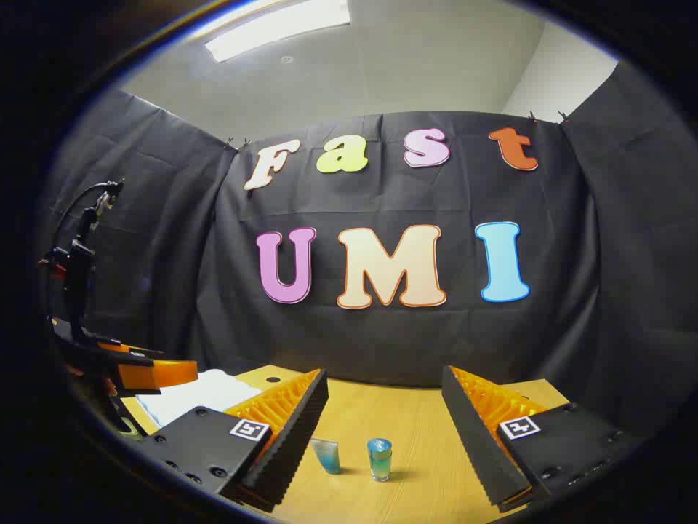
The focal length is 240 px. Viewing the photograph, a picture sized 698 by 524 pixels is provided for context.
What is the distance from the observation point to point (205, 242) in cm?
113.8

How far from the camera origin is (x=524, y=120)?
2.572ft

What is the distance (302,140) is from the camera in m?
1.13

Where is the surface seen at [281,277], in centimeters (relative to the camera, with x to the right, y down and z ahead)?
(-27.7, 6.9, 92.1)

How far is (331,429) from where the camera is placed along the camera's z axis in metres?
0.48

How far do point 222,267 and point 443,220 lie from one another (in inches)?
40.92

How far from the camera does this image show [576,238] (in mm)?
595

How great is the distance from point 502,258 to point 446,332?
0.35 m

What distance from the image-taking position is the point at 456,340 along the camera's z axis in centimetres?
67.2

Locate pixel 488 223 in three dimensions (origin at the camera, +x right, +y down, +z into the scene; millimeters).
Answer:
(497, -164, 730)

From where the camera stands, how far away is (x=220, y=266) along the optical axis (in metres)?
1.07

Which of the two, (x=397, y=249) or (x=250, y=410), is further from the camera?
(x=397, y=249)

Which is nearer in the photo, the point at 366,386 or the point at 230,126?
the point at 366,386

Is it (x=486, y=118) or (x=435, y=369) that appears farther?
(x=486, y=118)

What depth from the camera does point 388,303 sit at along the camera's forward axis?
766mm

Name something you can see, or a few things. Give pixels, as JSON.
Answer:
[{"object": "tube", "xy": [327, 455]}, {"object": "small bottle", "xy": [380, 458]}]

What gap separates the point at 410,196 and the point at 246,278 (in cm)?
79.5

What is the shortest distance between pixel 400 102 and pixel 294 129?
117.8 cm
